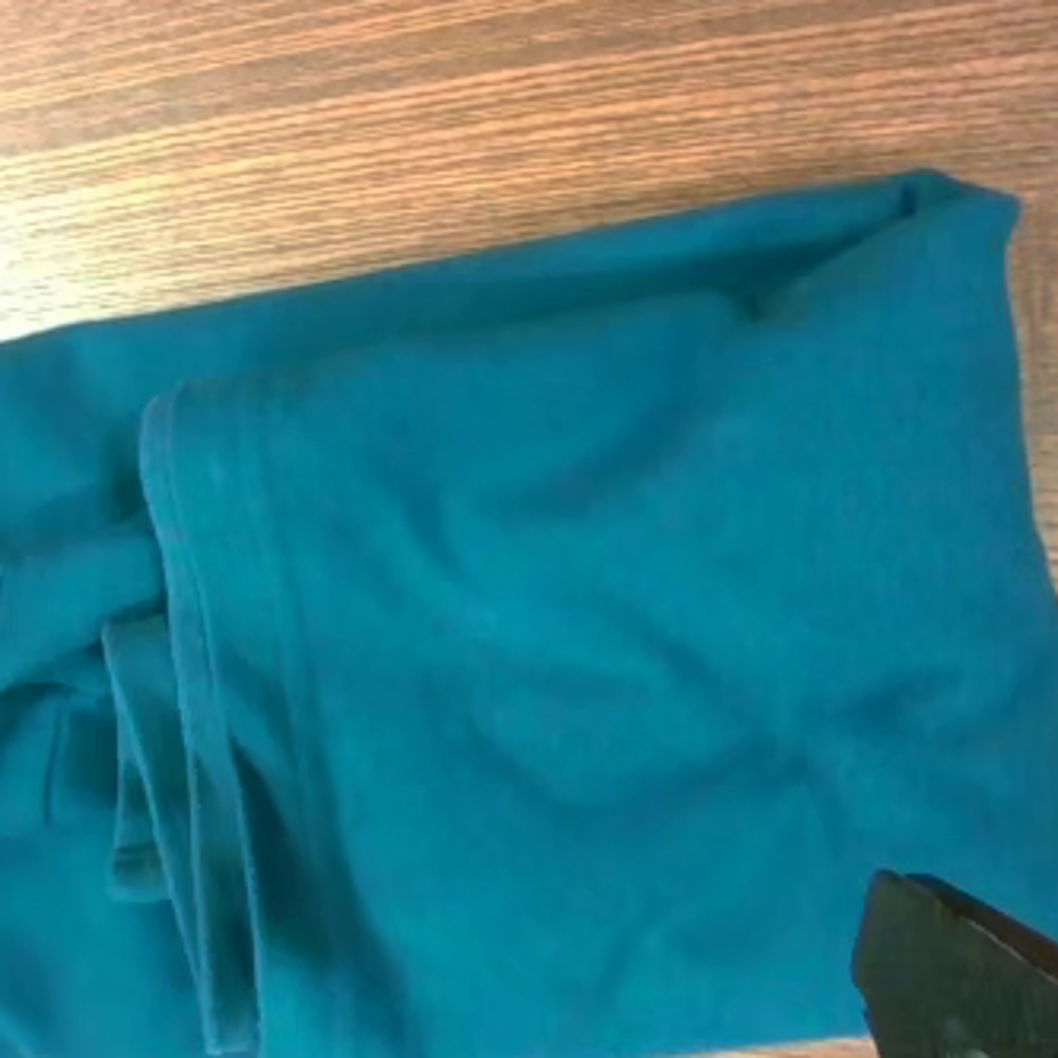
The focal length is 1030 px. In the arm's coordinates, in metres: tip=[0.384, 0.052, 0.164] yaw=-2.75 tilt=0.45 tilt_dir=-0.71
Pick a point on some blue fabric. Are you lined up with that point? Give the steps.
Blue fabric: pixel (370, 656)
Where the gripper would land: (528, 681)
Error right in the image ≈ -0.035 m
Error up in the image ≈ 0.005 m
Image right, in the arm's axes = (cos(yaw), sin(yaw)) = (cos(-2.75), sin(-2.75)) = (-0.924, -0.382)
Image up, in the arm's axes = (-sin(yaw), cos(yaw)) = (0.382, -0.924)
Move = error right × image right + error up × image up = -0.035 × (-0.924, -0.382) + 0.005 × (0.382, -0.924) = (0.034, 0.009) m
Target = tip + move = (0.384, 0.052) + (0.034, 0.009) = (0.418, 0.061) m
Length of the move = √(0.034² + 0.009²) = 0.035 m
Lined up (within 0.02 m)? 0.035 ≥ 0.02, so no
